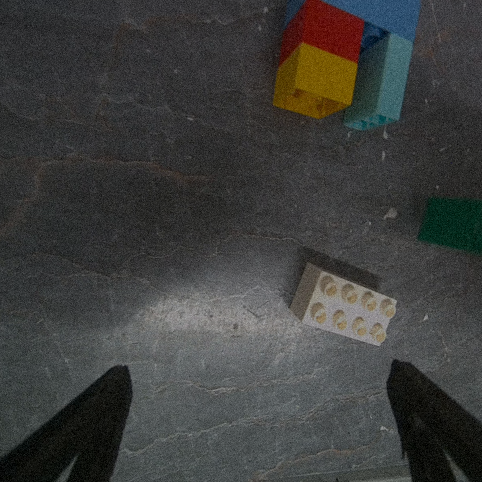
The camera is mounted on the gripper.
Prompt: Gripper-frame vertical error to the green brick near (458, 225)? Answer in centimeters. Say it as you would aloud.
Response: one centimetre up

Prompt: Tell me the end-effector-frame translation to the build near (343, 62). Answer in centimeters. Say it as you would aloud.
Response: four centimetres to the right, then ten centimetres up, then nine centimetres forward

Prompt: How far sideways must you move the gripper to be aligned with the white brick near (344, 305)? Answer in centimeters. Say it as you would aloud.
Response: five centimetres to the right

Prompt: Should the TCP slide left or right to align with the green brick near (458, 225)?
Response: right

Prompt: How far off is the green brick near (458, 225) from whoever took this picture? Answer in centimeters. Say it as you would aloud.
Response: eighteen centimetres

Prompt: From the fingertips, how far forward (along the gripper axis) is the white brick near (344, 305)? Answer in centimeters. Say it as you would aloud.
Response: seven centimetres

